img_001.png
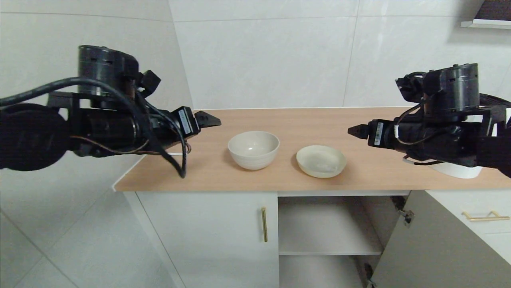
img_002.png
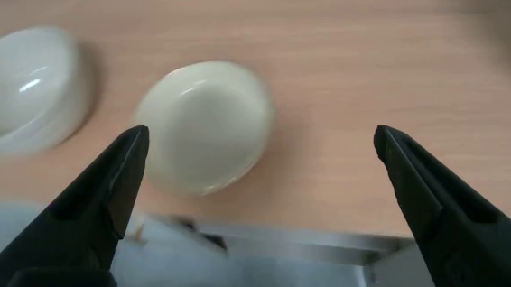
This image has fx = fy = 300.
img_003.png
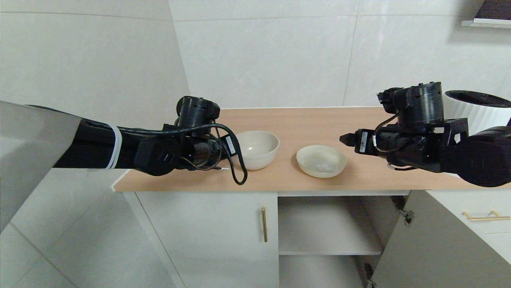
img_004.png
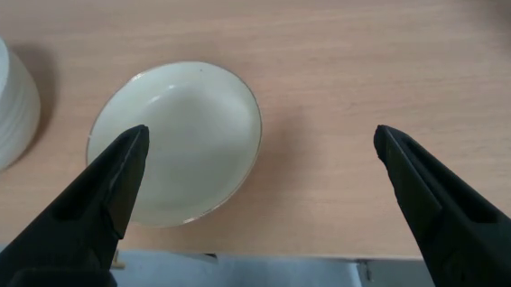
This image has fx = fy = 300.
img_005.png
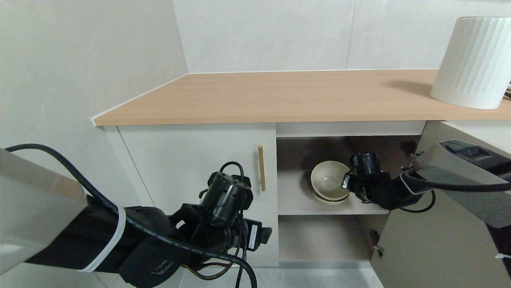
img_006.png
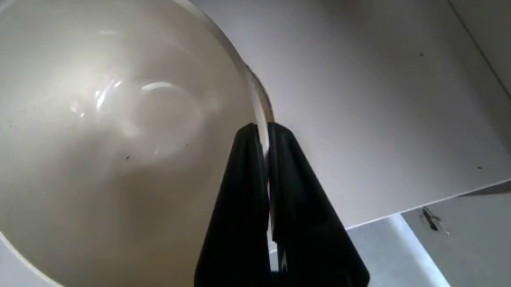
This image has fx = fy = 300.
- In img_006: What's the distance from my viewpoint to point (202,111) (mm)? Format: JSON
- {"result_mm": 189}
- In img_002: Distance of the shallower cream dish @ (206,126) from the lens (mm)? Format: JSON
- {"result_mm": 362}
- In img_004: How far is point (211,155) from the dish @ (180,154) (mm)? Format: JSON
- {"result_mm": 34}
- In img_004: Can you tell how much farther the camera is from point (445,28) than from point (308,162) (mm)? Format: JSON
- {"result_mm": 57}
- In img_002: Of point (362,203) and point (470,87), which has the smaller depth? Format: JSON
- {"result": "point (362,203)"}
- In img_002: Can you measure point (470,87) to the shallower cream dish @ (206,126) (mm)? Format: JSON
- {"result_mm": 303}
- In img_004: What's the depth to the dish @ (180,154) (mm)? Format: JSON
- {"result_mm": 305}
